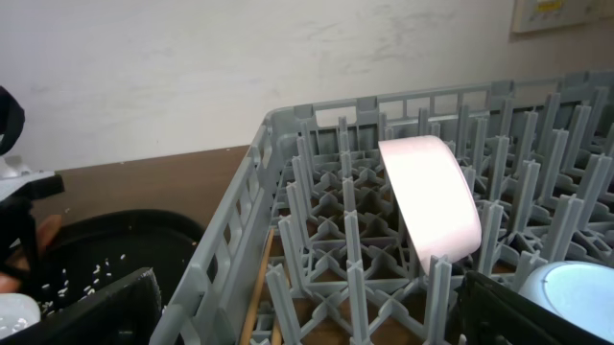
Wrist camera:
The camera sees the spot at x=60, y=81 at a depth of 59.9 centimeters.
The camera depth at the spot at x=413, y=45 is 55.7 centimeters.
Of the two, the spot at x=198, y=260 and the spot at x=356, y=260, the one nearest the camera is the spot at x=198, y=260.
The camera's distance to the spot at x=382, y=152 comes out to 24.9 centimeters.
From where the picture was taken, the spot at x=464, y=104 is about 43.6 centimeters away.
